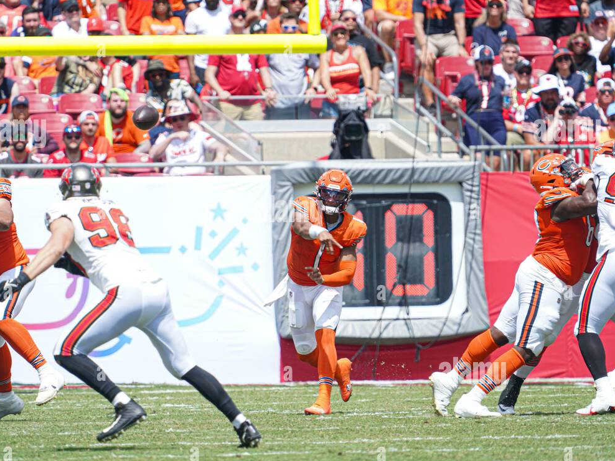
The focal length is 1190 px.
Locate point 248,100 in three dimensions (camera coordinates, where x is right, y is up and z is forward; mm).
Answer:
(-597, 1306, 11958)

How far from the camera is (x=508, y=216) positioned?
1096cm

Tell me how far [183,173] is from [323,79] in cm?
210

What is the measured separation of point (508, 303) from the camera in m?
7.62

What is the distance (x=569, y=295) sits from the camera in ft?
24.7

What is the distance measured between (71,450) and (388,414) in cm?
243

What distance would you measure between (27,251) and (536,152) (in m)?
4.84

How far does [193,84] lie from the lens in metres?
12.7

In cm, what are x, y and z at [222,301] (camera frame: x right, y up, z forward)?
(-75, -63, 1055)

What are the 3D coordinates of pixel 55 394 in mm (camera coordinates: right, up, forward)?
(-1701, -1106, 8011)

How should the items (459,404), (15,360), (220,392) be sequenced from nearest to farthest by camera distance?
(220,392) < (459,404) < (15,360)

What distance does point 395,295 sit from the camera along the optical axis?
10.8 m

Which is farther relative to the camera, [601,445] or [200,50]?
[200,50]

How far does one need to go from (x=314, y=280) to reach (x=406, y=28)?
631 cm

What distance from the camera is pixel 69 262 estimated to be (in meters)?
6.77

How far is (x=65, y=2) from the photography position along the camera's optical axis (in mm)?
12859

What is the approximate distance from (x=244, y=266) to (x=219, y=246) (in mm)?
289

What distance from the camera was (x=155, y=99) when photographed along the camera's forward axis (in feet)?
38.7

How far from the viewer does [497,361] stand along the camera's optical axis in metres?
7.22

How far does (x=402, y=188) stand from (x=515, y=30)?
4.00 meters

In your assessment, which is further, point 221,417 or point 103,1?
point 103,1

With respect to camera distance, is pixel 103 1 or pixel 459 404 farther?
pixel 103 1

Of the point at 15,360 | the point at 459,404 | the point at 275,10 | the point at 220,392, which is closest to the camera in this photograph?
the point at 220,392
